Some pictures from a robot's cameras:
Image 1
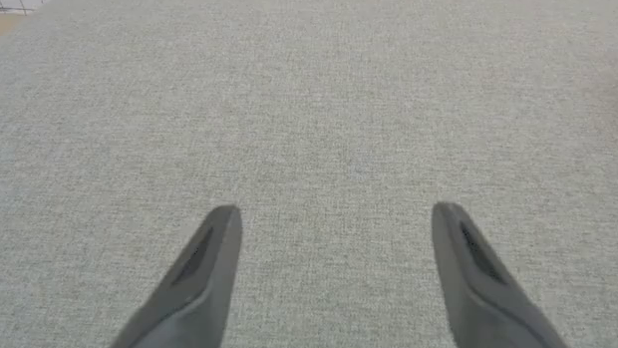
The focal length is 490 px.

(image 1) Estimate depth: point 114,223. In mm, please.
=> 220
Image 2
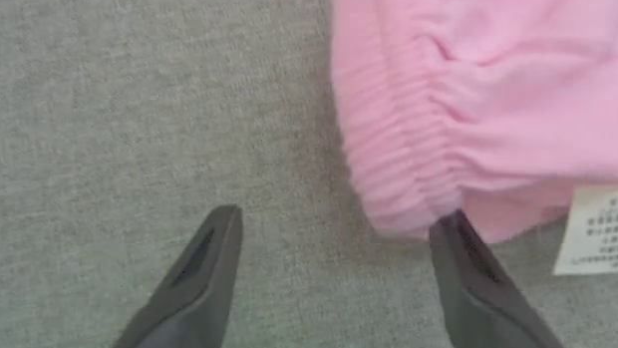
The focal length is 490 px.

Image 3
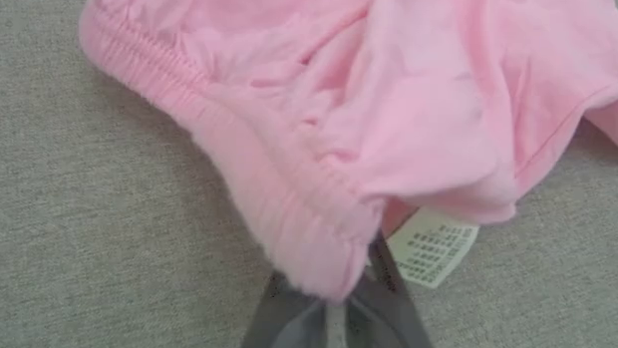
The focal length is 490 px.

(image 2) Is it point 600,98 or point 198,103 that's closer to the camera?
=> point 600,98
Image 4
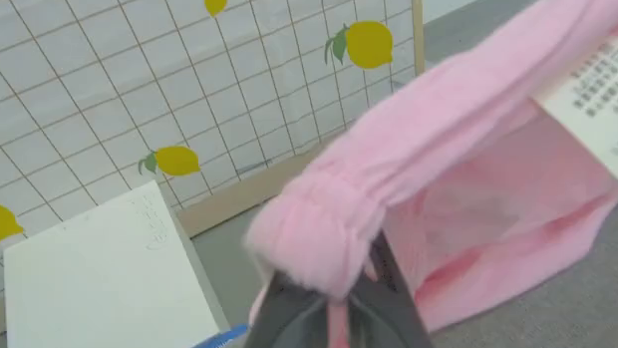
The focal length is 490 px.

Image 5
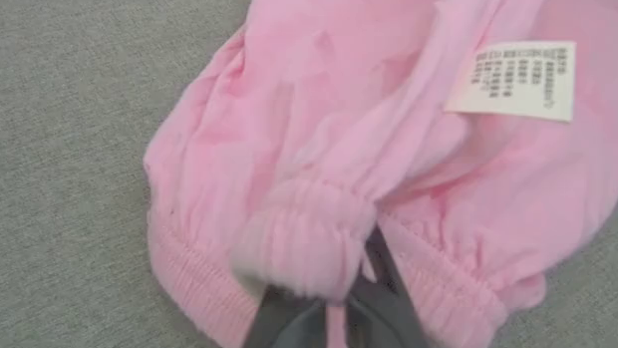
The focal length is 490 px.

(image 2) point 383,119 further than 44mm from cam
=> yes
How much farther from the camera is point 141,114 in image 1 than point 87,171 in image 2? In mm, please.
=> 136
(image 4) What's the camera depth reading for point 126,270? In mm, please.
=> 593
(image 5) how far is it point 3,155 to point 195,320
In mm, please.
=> 110
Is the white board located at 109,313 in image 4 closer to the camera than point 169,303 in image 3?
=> no
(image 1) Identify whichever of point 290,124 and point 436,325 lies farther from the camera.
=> point 290,124
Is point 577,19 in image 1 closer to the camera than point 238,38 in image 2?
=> no
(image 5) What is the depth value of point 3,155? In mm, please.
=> 200
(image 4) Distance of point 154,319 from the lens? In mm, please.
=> 534
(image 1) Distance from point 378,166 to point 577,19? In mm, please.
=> 234
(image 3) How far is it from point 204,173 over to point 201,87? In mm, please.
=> 32
